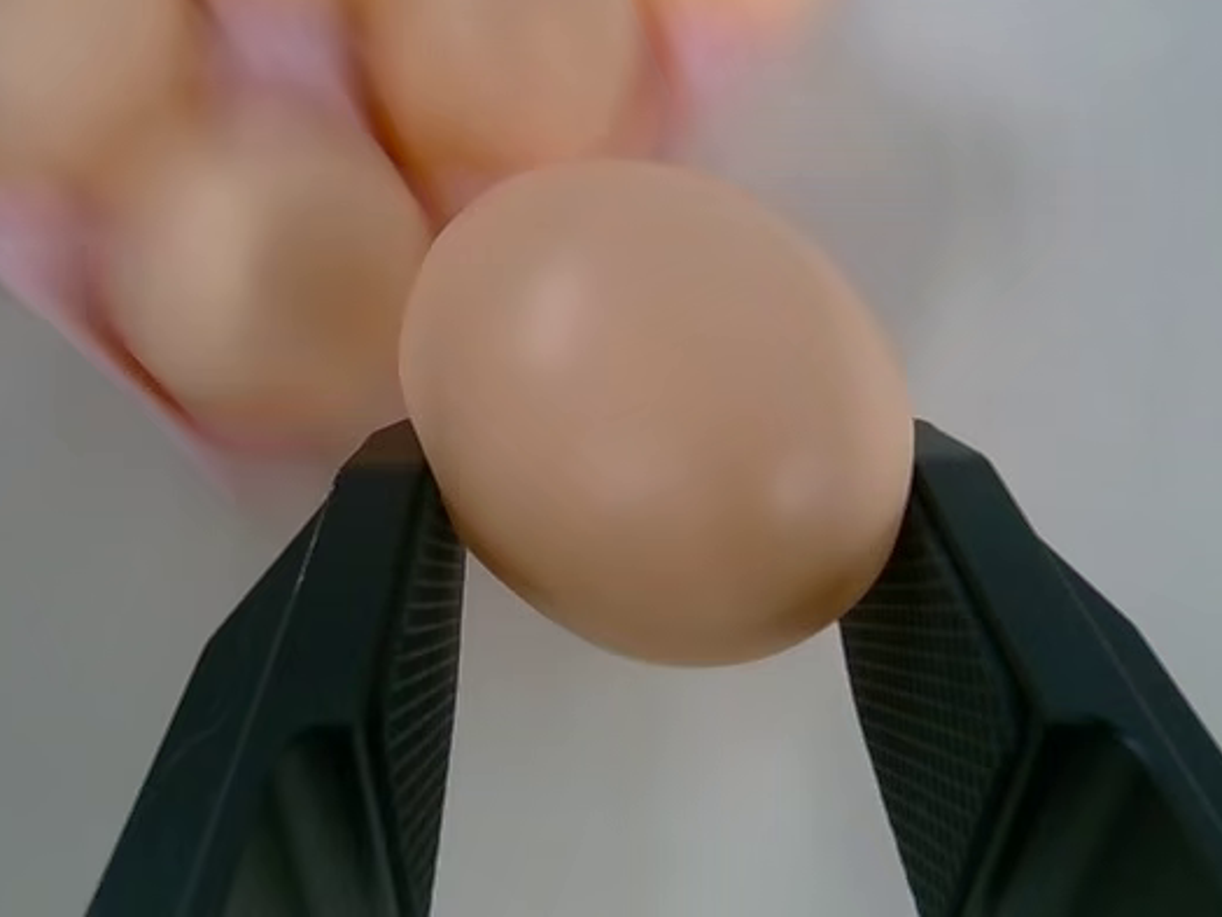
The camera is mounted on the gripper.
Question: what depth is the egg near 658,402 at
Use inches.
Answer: The depth is 3 inches.

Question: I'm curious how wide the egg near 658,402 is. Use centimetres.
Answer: Maybe 5 centimetres.

